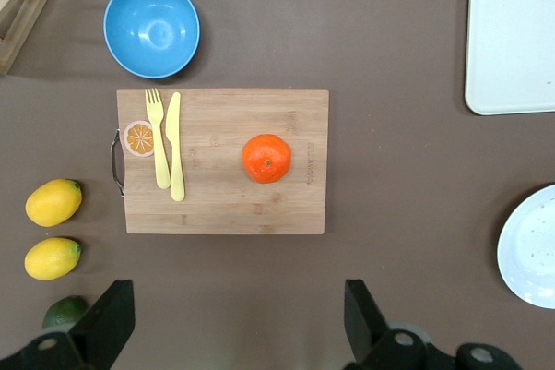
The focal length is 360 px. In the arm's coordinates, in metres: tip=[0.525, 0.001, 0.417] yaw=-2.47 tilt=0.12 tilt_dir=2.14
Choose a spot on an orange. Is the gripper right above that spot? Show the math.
Orange: pixel (265, 153)
Spot straight below the gripper: (258, 142)
Offset right in the picture ≈ 0.009 m
Offset up in the picture ≈ -0.014 m
Picture right, in the arm's axes = (cos(yaw), sin(yaw)) = (cos(-2.47), sin(-2.47)) = (-0.783, -0.622)
Picture up, in the arm's axes = (-sin(yaw), cos(yaw)) = (0.622, -0.783)
Move = offset right × picture right + offset up × picture up = 0.009 × (-0.783, -0.622) + (-0.014) × (0.622, -0.783) = (-0.016, 0.005) m
Target = tip + move = (0.525, 0.001) + (-0.016, 0.005) = (0.509, 0.006) m
Distance to move = √((-0.016)² + 0.005²) = 0.017 m
Lined up (within 0.02 m)? 0.017 < 0.02, so yes
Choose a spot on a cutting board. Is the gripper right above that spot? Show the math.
Cutting board: pixel (224, 203)
Spot straight below the gripper: (258, 142)
Offset right in the picture ≈ -0.059 m
Offset up in the picture ≈ -0.106 m
Picture right, in the arm's axes = (cos(yaw), sin(yaw)) = (cos(-2.47), sin(-2.47)) = (-0.783, -0.622)
Picture up, in the arm's axes = (-sin(yaw), cos(yaw)) = (0.622, -0.783)
Move = offset right × picture right + offset up × picture up = -0.059 × (-0.783, -0.622) + (-0.106) × (0.622, -0.783) = (-0.020, 0.120) m
Target = tip + move = (0.525, 0.001) + (-0.020, 0.120) = (0.505, 0.121) m
Distance to move = √((-0.020)² + 0.120²) = 0.122 m
Lined up (within 0.02 m)? 0.122 ≥ 0.02, so no
